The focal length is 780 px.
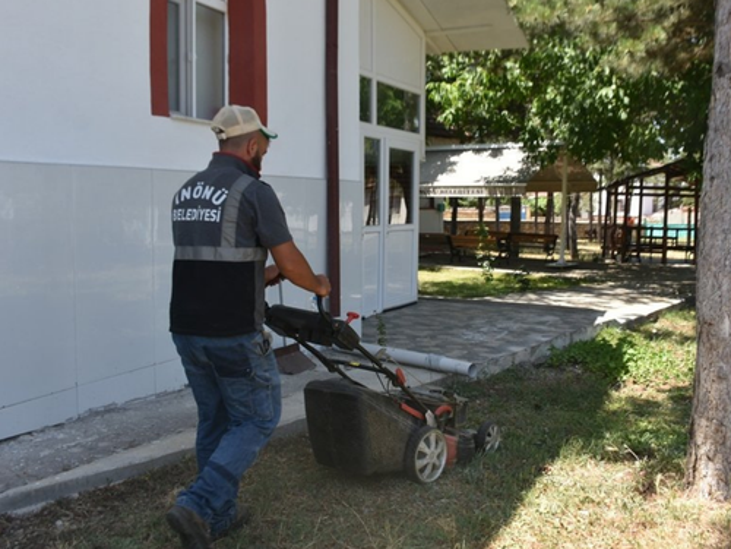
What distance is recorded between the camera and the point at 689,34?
9298mm

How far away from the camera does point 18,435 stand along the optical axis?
16.5 feet

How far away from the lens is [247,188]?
3506mm

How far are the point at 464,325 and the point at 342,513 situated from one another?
5350mm

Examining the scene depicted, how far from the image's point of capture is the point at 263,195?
3.52 metres

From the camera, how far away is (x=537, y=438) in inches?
210

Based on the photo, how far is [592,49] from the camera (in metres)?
11.4

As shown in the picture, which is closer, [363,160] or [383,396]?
[383,396]

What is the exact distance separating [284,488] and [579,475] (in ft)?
5.70

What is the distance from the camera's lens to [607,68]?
11.6 meters

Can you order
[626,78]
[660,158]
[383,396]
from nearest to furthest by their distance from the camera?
[383,396]
[626,78]
[660,158]

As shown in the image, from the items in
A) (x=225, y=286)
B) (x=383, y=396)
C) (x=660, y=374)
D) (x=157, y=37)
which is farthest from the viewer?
(x=660, y=374)

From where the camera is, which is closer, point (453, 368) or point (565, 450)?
point (565, 450)

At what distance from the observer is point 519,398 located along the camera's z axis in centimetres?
651

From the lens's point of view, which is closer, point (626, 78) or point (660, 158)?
point (626, 78)

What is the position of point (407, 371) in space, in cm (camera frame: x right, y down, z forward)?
(37, 85, 691)

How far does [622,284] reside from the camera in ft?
48.4

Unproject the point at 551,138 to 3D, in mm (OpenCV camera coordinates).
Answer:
(4117, -3002, 17186)

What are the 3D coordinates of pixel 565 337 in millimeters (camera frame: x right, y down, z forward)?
(2194, 691, 8549)

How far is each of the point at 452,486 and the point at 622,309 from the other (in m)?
7.14

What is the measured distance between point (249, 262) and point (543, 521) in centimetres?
200

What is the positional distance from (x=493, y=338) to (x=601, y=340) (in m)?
1.18

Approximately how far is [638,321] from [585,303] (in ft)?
5.02
